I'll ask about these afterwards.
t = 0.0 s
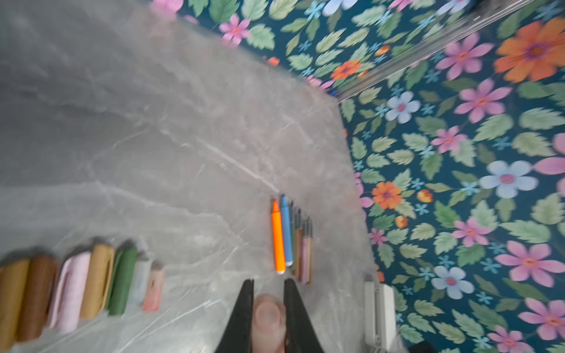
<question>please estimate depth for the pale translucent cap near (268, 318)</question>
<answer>69 millimeters</answer>
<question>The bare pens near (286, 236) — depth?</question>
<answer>364 millimeters</answer>
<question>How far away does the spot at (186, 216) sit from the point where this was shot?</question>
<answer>259 millimeters</answer>
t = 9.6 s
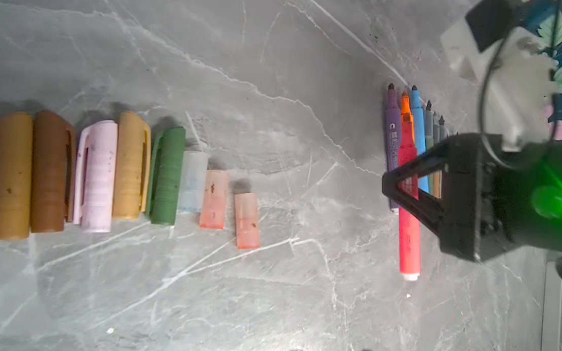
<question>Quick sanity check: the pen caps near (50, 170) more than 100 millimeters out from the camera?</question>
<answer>Yes</answer>
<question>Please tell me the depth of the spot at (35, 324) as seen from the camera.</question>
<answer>193 millimeters</answer>
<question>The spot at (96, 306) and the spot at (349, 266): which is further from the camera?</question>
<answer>The spot at (349, 266)</answer>
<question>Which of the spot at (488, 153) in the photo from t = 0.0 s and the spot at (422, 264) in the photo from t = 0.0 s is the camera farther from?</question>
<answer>The spot at (422, 264) in the photo from t = 0.0 s</answer>
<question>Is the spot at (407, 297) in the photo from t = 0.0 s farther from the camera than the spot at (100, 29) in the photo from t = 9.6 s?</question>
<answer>Yes</answer>
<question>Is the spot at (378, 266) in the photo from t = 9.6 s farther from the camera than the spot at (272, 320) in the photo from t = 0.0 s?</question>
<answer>Yes</answer>
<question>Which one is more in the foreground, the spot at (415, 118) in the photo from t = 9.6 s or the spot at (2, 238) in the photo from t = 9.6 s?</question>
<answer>The spot at (2, 238) in the photo from t = 9.6 s</answer>
